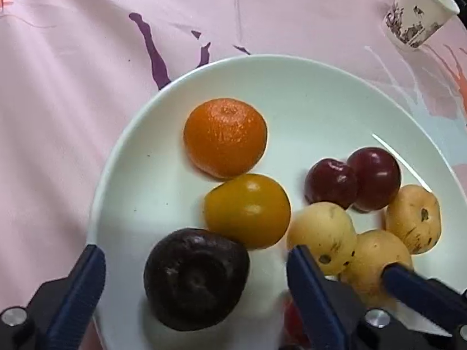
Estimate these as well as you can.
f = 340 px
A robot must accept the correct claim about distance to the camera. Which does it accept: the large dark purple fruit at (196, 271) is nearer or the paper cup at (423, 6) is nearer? the large dark purple fruit is nearer
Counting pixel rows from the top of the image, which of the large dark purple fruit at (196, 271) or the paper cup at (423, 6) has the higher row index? the large dark purple fruit
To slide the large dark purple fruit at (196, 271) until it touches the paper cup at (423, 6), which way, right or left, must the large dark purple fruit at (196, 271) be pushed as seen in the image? right
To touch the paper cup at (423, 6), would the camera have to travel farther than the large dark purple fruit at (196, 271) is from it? yes
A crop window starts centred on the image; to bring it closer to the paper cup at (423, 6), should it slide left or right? right
